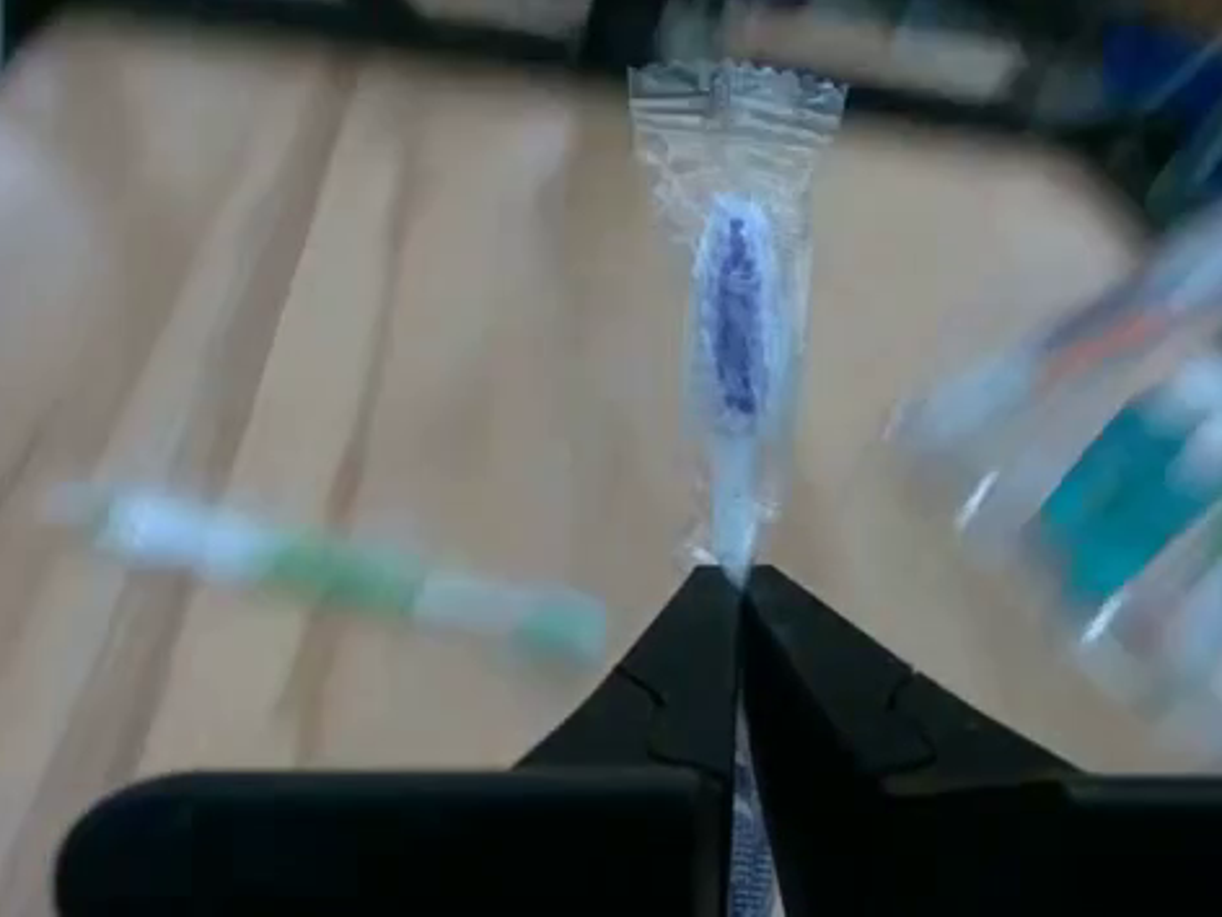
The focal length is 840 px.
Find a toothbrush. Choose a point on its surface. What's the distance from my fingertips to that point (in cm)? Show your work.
Where the fingertips would meet: pixel (732, 598), depth ≈ 10.9 cm
Toothbrush: pixel (166, 532), depth ≈ 28.1 cm
Ahead = object depth - fingertip depth = 28.1 - 10.9 = 17.2 cm
Right of the fingertips ≈ -17.4 cm
Down from the fingertips ≈ 0.7 cm
Total distance = sqrt(ahead^2 + right^2 + down^2) = sqrt(17.2^2 + (-17.4)^2 + 0.7^2) = 24.5 cm
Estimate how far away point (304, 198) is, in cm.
42.0
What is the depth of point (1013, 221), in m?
0.548
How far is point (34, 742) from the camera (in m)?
0.231
